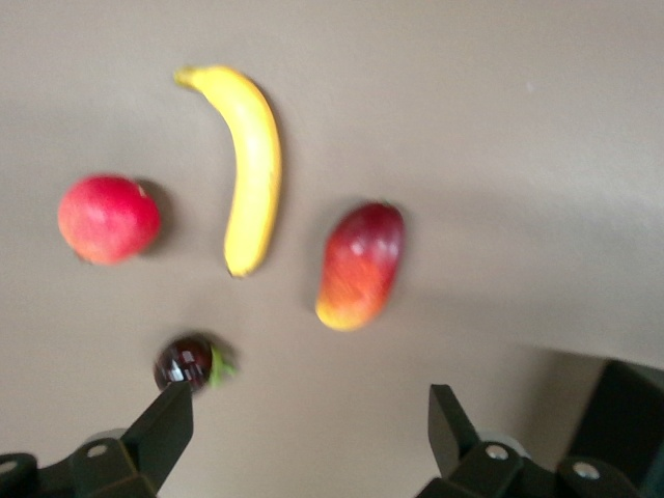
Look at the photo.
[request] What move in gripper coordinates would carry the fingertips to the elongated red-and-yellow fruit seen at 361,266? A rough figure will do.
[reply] The gripper should go 3 cm to the right, 4 cm up and 17 cm forward.
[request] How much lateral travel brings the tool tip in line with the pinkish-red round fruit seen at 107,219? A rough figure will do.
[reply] Something like 18 cm to the left.
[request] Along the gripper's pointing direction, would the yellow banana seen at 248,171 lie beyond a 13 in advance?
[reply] No.
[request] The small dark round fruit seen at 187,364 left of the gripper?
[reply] Yes.
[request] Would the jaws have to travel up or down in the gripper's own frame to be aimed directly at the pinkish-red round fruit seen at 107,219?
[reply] For pointing at the pinkish-red round fruit seen at 107,219, the required vertical shift in the gripper's frame is up.
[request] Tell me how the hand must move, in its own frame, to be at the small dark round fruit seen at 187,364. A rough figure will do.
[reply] The hand-frame displacement from the fingertips to the small dark round fruit seen at 187,364 is 13 cm to the left, 6 cm down and 21 cm forward.
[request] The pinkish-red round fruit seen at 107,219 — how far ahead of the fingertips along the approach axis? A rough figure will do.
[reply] 18 cm along the approach axis.
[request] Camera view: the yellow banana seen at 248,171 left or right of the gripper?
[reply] It's left for the yellow banana seen at 248,171.
